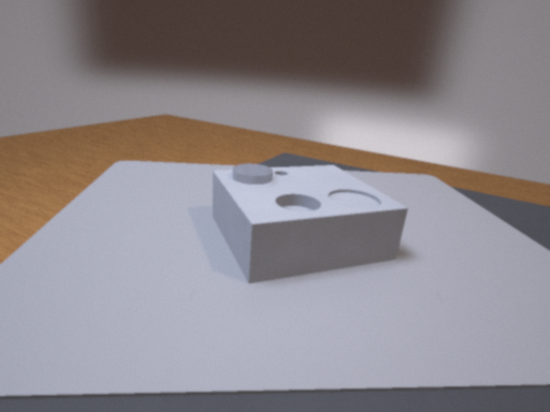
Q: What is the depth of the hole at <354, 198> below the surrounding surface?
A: approximately 0.4 centimetres
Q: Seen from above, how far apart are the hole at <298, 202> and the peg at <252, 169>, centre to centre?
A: approximately 7.6 centimetres
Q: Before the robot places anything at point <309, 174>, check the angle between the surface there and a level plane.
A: approximately 0 deg
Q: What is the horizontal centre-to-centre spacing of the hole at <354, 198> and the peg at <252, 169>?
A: approximately 11.0 centimetres
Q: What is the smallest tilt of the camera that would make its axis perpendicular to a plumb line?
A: approximately 23 deg
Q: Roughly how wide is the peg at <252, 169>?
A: approximately 4.3 centimetres
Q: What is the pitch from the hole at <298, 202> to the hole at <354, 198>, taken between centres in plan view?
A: approximately 6.0 centimetres
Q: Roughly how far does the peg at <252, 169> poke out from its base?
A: approximately 0.9 centimetres
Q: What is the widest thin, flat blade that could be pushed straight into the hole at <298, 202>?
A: approximately 4.3 centimetres
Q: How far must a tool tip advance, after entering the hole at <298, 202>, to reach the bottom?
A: approximately 1.3 centimetres
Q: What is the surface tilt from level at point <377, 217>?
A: approximately 89 deg
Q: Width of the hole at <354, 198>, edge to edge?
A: approximately 5.1 centimetres
